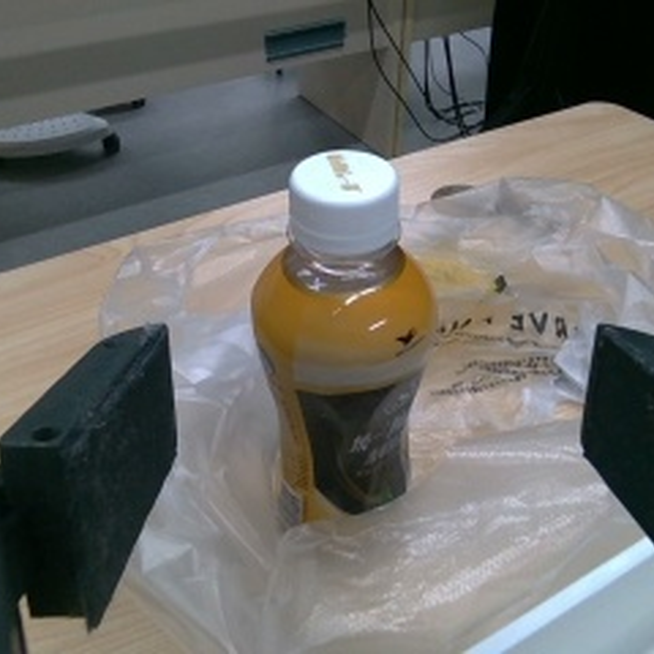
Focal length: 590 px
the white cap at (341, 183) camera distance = 15.6 cm.
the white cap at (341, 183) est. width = 2.8 cm.
